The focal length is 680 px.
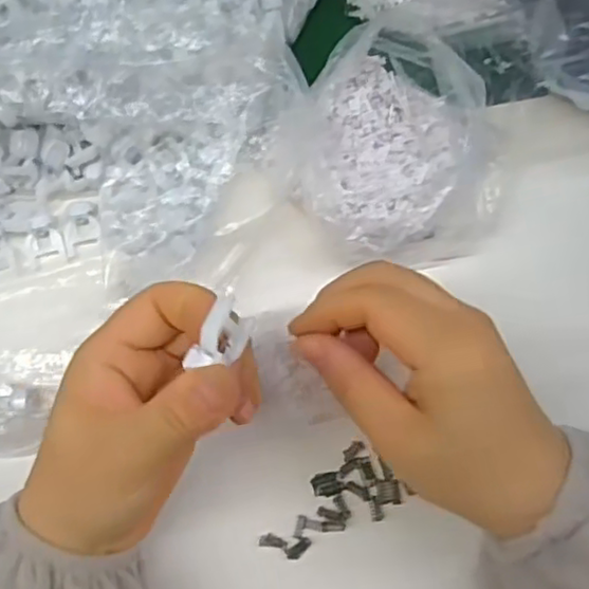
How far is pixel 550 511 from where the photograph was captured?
0.838 ft

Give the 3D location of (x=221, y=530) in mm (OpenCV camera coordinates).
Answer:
(-37, 112, 325)

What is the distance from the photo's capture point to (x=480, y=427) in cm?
25.5

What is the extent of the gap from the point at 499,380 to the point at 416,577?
12.2 centimetres

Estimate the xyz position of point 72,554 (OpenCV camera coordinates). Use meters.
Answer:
(-0.086, 0.099, 0.255)

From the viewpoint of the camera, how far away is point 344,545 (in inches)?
12.97

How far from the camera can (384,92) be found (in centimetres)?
38.2

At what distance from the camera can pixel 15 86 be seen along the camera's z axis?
350 millimetres

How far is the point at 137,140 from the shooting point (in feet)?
1.161

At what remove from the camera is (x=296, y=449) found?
341 mm

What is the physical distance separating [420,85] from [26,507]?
0.938 ft

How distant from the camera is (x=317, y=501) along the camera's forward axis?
335 mm

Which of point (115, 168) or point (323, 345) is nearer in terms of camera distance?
point (323, 345)

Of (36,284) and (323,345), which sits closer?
(323,345)

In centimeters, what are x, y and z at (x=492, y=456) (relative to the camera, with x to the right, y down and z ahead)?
(7.0, 5.8, 25.6)

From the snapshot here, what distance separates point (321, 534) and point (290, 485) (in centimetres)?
2.7

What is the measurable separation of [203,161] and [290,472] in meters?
0.165

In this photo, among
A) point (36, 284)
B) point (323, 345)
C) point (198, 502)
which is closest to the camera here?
point (323, 345)

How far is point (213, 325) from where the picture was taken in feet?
0.769

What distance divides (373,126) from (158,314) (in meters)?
0.188

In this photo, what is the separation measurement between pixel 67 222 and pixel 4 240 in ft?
0.120

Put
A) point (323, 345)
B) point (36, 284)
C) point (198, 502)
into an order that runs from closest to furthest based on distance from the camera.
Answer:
point (323, 345) < point (198, 502) < point (36, 284)
